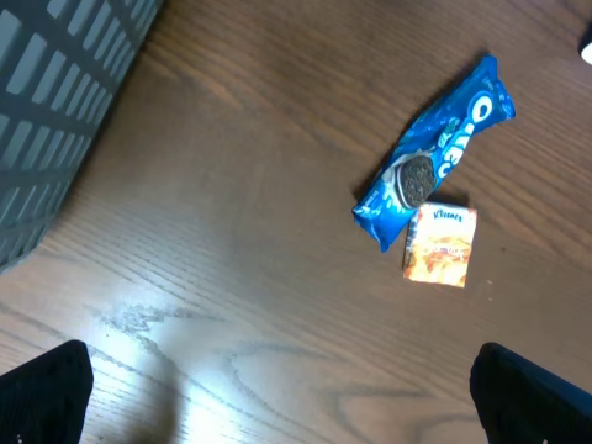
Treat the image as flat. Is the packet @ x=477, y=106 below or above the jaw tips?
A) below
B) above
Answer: B
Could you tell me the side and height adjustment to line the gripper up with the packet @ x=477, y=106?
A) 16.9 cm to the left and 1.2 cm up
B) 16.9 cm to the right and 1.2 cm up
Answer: B
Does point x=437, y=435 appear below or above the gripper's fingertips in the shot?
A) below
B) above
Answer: A
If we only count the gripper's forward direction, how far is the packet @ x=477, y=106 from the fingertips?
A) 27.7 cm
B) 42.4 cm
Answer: A
